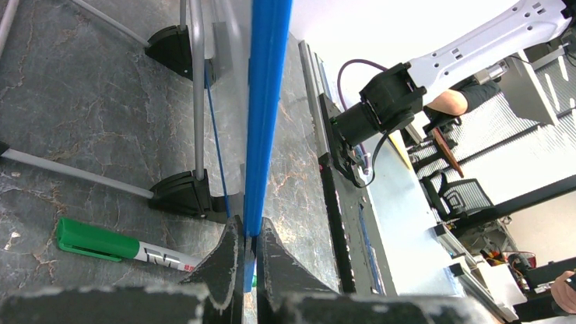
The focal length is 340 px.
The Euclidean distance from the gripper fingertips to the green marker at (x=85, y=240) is 8.6 cm.
